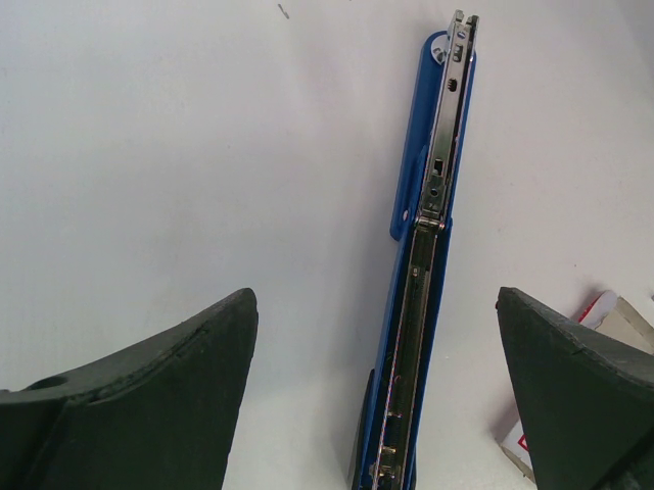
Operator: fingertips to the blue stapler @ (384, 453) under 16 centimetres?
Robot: Yes.
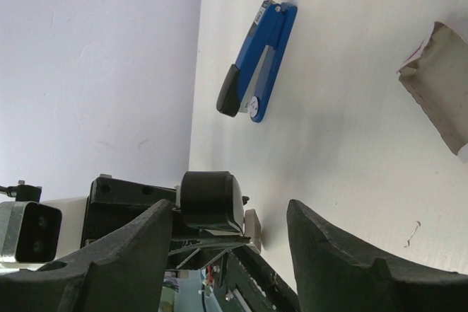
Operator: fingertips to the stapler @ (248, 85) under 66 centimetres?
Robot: Yes.
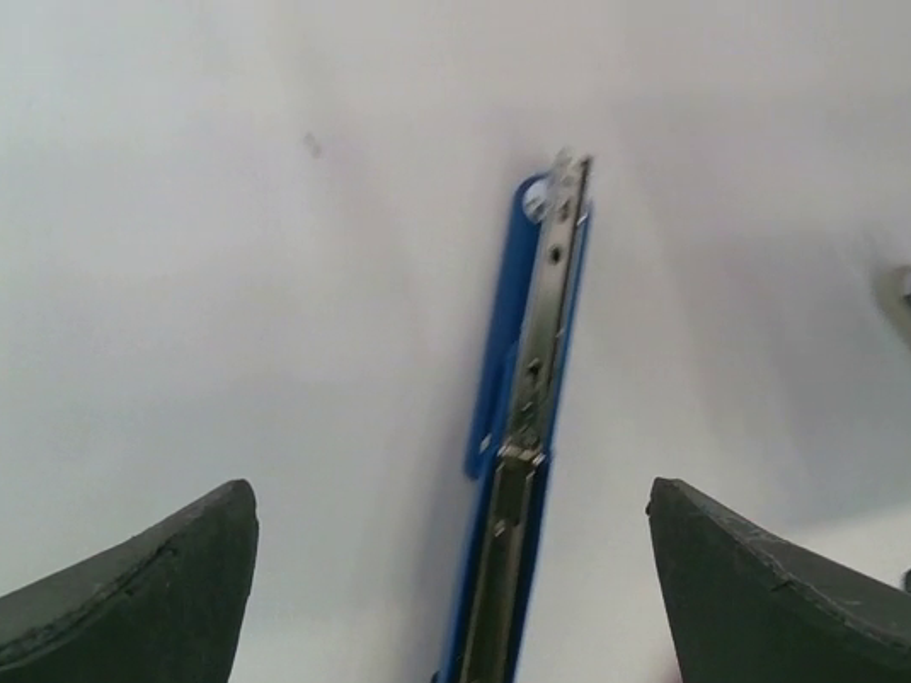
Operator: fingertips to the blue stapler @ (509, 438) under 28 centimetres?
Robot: Yes.
